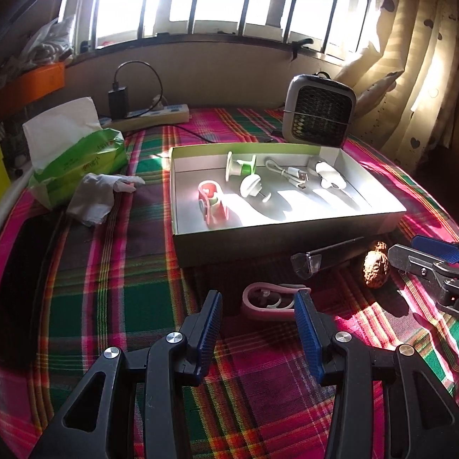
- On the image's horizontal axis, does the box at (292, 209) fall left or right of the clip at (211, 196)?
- right
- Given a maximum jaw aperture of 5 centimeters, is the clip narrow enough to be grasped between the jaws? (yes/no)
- yes
